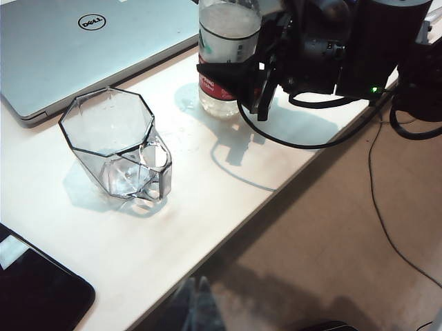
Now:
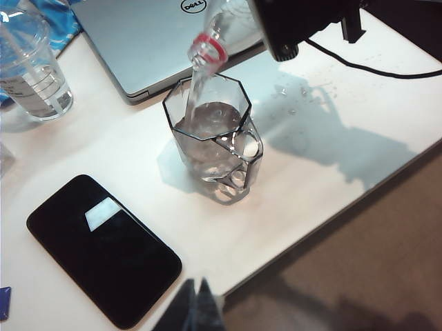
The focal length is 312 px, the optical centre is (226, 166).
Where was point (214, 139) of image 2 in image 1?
[120, 154]
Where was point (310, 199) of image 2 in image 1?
[224, 204]
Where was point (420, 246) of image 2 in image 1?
[338, 235]
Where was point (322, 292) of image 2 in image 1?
[257, 293]
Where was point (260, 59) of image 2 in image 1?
[165, 74]
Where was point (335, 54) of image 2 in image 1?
hidden
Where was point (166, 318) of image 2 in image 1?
on the gripper
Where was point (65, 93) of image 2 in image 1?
out of view
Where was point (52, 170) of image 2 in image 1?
out of view
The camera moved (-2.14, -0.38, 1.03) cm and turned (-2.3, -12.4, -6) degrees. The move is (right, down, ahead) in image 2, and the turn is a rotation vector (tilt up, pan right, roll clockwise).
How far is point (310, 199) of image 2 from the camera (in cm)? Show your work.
Same point in image 1: (224, 204)
Lens distortion: small
Corrected for the turn = (224, 204) rotated by (2.3, 12.4, 6) degrees = (289, 195)
Parallax in x = 289 - 310 = -21 px
Pixels from centre = 289 - 226 = 63 px
Depth = (focal length * move right - pixels from centre * move ahead) / parallax = (312 * (-2.14) - 63 * 1.03) / (-21) = (-667.68 - 64.89) / (-21) = -732.57 / (-21) = 34.9 cm
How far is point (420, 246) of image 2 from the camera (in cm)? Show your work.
Same point in image 1: (338, 235)
Lens distortion: small
Corrected for the turn = (338, 235) rotated by (2.3, 12.4, 6) degrees = (412, 245)
Parallax in x = 412 - 420 = -8 px, too small to triangulate
Depth ~ 106.8 cm
